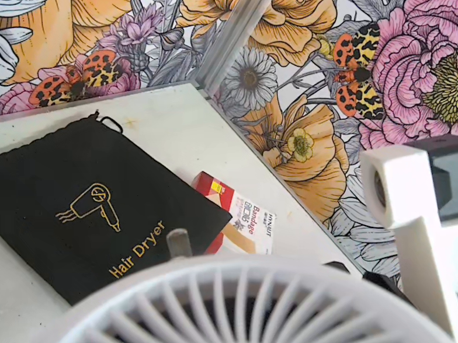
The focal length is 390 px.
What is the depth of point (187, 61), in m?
0.784
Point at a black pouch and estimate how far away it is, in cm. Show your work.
Pixel: (82, 202)
Edges: (30, 265), (139, 149)
Size in pixels = √((139 − 30)² + (265 − 149)²) = 159 px
True size ≈ 19.5 cm
Distance = focal length × true size / size in pixels = 390 × 19.5 / 159 = 47.8 cm
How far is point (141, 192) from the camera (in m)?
0.503
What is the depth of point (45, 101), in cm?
57.0
